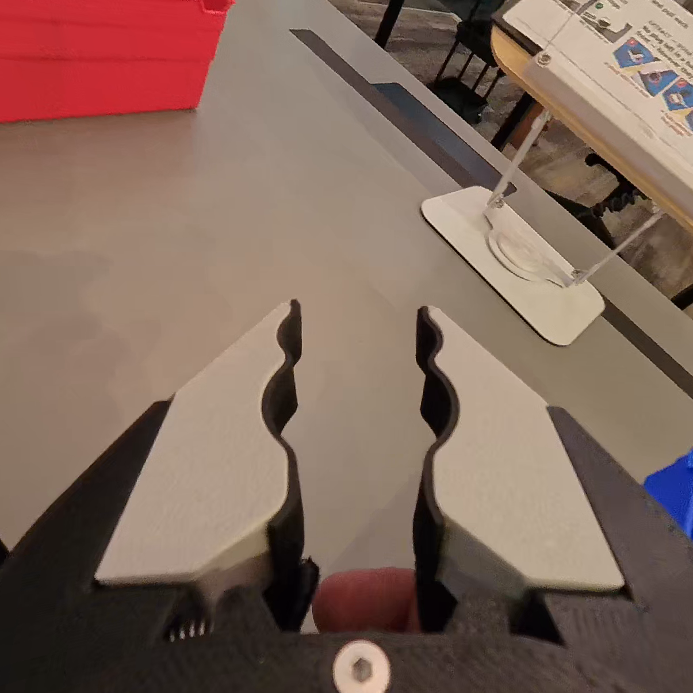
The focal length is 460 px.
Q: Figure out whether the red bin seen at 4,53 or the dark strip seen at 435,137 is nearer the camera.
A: red bin
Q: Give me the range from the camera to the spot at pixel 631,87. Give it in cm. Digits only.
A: 40.2
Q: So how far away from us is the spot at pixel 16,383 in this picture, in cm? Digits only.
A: 25.3
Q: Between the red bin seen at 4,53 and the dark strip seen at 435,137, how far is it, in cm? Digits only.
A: 50.7
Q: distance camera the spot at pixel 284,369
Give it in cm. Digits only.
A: 10.3
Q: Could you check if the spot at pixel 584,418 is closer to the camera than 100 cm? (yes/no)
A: yes
